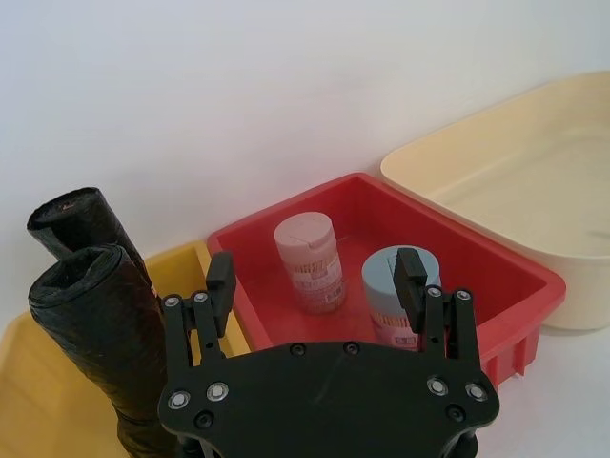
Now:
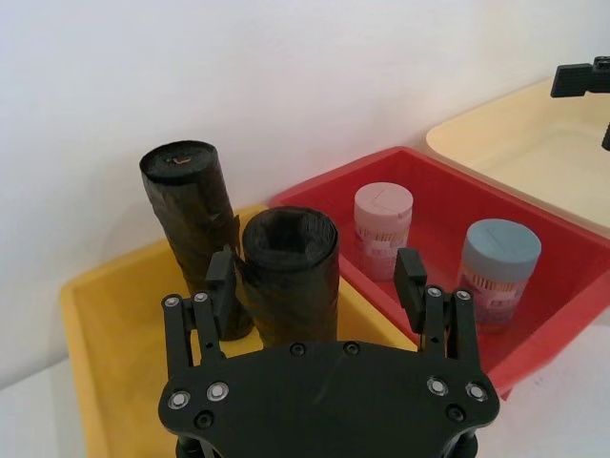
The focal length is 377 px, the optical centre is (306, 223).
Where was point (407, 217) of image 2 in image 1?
[325, 246]
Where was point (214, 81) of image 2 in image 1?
[143, 131]
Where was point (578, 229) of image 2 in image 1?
[504, 252]
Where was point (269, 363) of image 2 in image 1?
on the gripper
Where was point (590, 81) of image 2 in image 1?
moved
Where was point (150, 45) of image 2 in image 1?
[76, 108]
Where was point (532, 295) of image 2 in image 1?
hidden
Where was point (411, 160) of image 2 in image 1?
[363, 187]
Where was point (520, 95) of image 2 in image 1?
[513, 104]
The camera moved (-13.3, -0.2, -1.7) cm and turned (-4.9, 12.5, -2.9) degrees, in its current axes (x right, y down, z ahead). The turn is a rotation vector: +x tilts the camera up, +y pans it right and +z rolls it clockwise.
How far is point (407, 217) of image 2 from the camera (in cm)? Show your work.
Match in image 1: (325, 246)
Lens distortion: small
With the camera's turn undone = (325, 246) rotated by (4.9, -12.5, 2.9) degrees = (242, 213)
Shift in x = 242 - 407 = -165 px
Pixels from centre = 242 - 306 = -64 px
Depth = (focal length · move right - pixels from centre · move ahead) / shift = (377 · (-13.3) - (-64) · (-1.7)) / (-165) = (-5014.1 - 108.8) / (-165) = -5122.9 / (-165) = 31.0 cm
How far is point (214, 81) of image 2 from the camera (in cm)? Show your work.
Match in image 1: (143, 131)
Lens distortion: small
With the camera's turn undone = (143, 131) rotated by (4.9, -12.5, 2.9) degrees = (33, 69)
Shift in x = 33 - 214 = -181 px
Pixels from centre = 33 - 306 = -273 px
Depth = (focal length · move right - pixels from centre · move ahead) / shift = (377 · (-13.3) - (-273) · (-1.7)) / (-181) = (-5014.1 - 464.1) / (-181) = -5478.2 / (-181) = 30.3 cm
